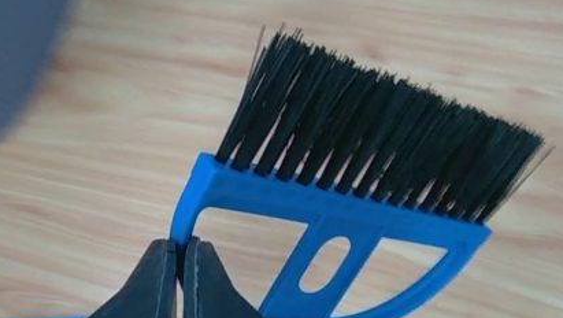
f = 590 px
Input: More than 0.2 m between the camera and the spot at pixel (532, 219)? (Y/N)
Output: Y.
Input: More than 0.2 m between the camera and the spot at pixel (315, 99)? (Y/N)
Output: N.
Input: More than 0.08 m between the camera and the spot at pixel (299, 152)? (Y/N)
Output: Y.
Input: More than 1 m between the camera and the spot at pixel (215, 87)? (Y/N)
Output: N.
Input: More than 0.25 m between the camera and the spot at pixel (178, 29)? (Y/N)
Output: Y.
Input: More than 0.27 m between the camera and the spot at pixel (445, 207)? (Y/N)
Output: N.
